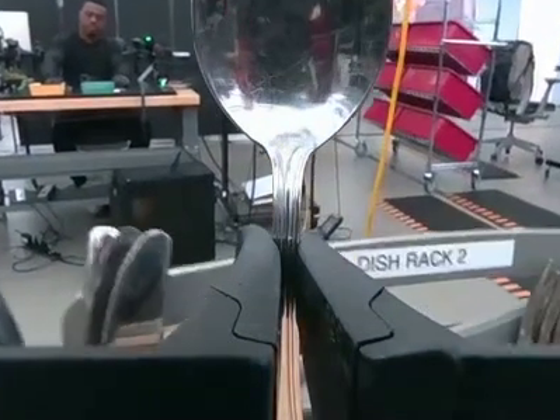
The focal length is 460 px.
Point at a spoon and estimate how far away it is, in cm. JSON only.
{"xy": [289, 35], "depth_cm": 10.0}
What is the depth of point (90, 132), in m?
2.380
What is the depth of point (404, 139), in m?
3.825
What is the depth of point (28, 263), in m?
2.274
